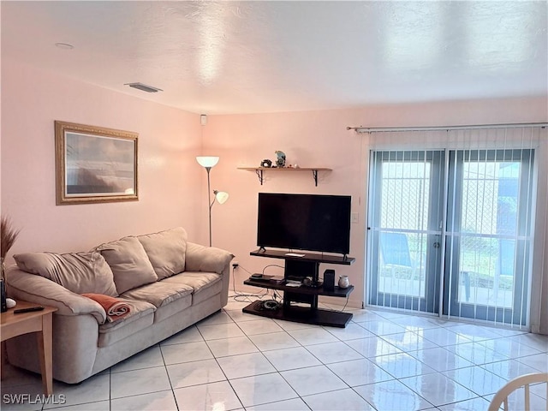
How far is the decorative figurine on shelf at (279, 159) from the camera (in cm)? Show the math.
Edge pixels: (280, 150), (281, 167)
True span across the view ≈ 20.7 cm
Apparent span = √((281 - 280)² + (167 - 150)²) = 17 px
Focal length ≈ 410 px
Depth = focal length · true span / apparent span = 410 · 20.7 / 17 = 499.2 cm
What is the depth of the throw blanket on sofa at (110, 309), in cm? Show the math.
Edge pixels: (85, 293), (114, 322)
True span across the view ≈ 30.2 cm
Apparent span = √((114 - 85)² + (322 - 293)²) = 41 px
Depth = focal length · true span / apparent span = 410 · 30.2 / 41 = 302.0 cm
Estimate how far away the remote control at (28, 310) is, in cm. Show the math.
Edge pixels: (13, 312), (44, 308)
True span across the view ≈ 20.1 cm
Apparent span = √((44 - 13)² + (312 - 308)²) = 31 px
Depth = focal length · true span / apparent span = 410 · 20.1 / 31 = 265.8 cm
